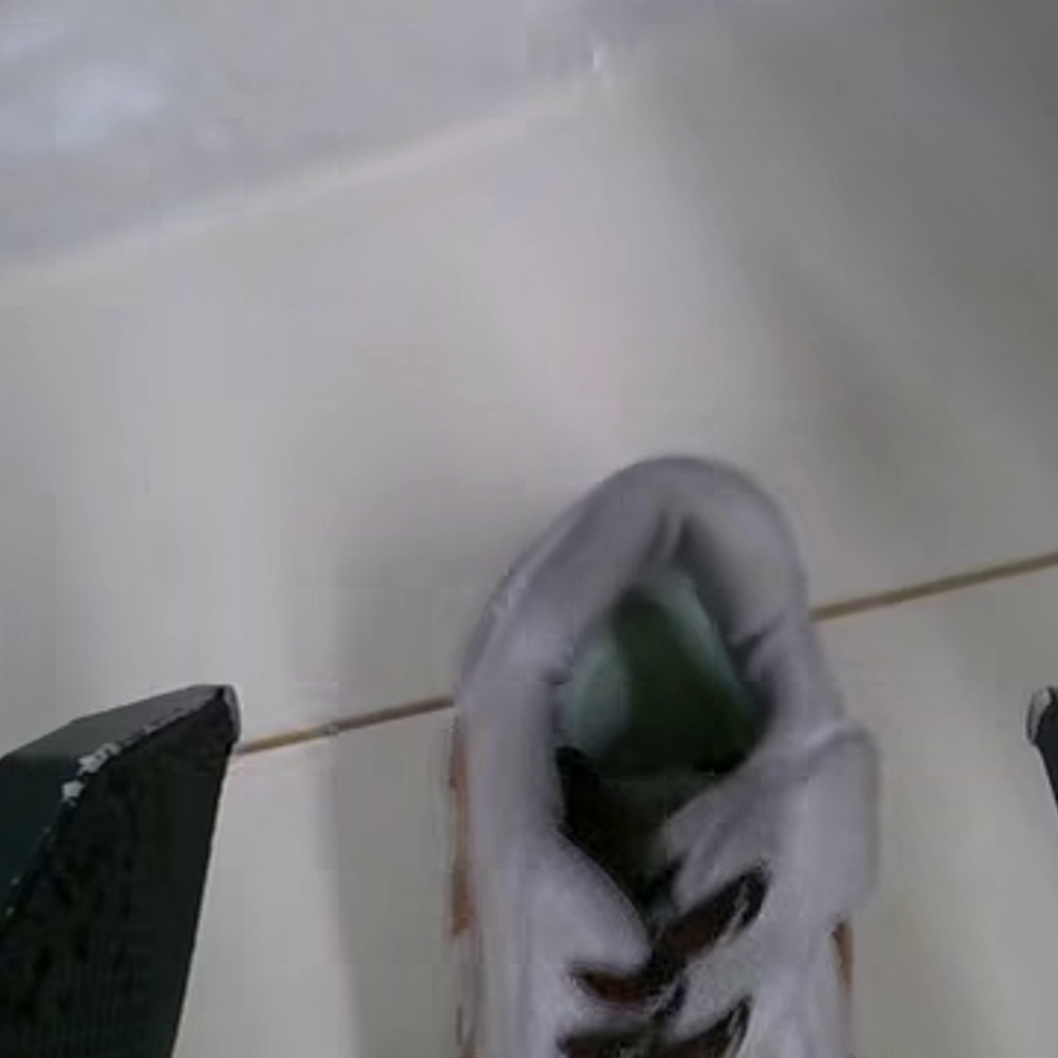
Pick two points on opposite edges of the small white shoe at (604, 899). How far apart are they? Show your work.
Real span ~ 5.4 cm
Endpoints: (454, 899), (862, 899)
Span in pixels = 862 - 454 = 408 px
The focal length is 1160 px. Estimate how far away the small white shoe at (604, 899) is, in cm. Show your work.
Distance from the camera = focal length * real span / span in pixels = 1160 * 5.4 / 408 = 15.4 cm
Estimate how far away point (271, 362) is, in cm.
23.0
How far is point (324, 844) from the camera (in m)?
0.20
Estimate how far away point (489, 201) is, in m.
0.24
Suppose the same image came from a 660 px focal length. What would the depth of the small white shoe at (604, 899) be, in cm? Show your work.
Distance from the camera = focal length * real span / span in pixels = 660 * 5.4 / 408 = 8.7 cm
